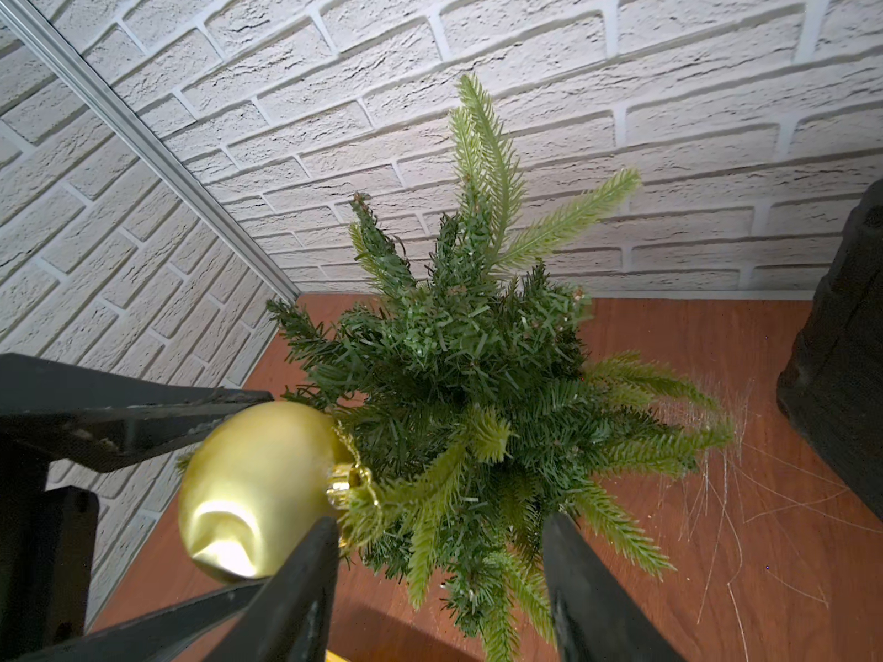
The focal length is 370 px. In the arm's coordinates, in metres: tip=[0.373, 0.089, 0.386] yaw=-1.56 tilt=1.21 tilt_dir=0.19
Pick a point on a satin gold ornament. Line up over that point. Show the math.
Satin gold ornament: pixel (256, 487)
Going straight down, the gripper lands at: (603, 632)
Error right in the image ≈ -0.058 m
Error up in the image ≈ 0.015 m
Image right, in the arm's axes = (cos(yaw), sin(yaw)) = (cos(-1.56), sin(-1.56)) = (0.011, -1.000)
Image up, in the arm's axes = (-sin(yaw), cos(yaw)) = (1.000, 0.011)
Move = error right * image right + error up * image up = -0.058 * (0.011, -1.000) + 0.015 * (1.000, 0.011) = (0.014, 0.058) m
Target = tip + move = (0.373, 0.089) + (0.014, 0.058) = (0.387, 0.147) m
Length of the move = sqrt(0.014^2 + 0.058^2) = 0.060 m
Lined up before the move (within 0.02 m)? 0.060 >= 0.02, so no
